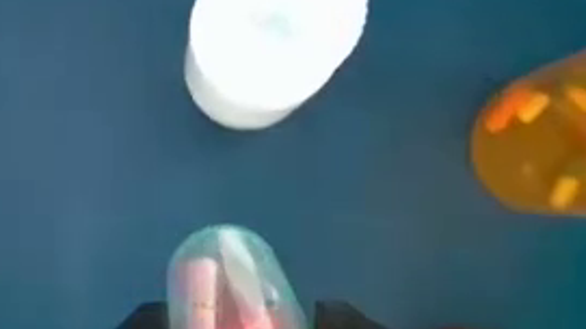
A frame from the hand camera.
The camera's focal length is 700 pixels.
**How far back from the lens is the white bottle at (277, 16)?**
Around 13.0 centimetres.

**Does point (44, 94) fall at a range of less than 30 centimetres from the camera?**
yep

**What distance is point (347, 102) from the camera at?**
19.5 centimetres or so.

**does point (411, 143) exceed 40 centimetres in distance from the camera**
nope

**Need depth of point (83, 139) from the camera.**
About 18.1 centimetres from the camera.

